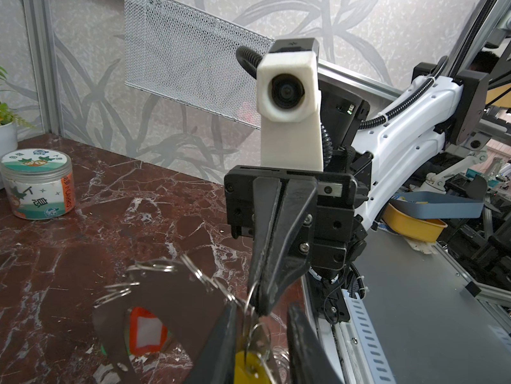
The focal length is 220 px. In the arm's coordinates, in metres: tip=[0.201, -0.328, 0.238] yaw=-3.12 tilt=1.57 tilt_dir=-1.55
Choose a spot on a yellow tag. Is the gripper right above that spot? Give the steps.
Yellow tag: pixel (249, 368)
Spot straight below the gripper: (253, 333)
Gap right in the image ≈ 0.002 m
Gap up in the image ≈ -0.007 m
Image right, in the arm's axes = (cos(yaw), sin(yaw)) = (cos(-3.12), sin(-3.12)) = (-1.000, -0.022)
Image up, in the arm's axes = (-sin(yaw), cos(yaw)) = (0.022, -1.000)
Move = gap right · image right + gap up · image up = 0.002 · (-1.000, -0.022) + (-0.007) · (0.022, -1.000) = (-0.002, 0.007) m
Target = tip + move = (0.201, -0.328) + (-0.002, 0.007) = (0.199, -0.321) m
Length of the move = √((-0.002)² + 0.007²) = 0.007 m
Lined up (within 0.02 m)? 0.007 < 0.02, so yes
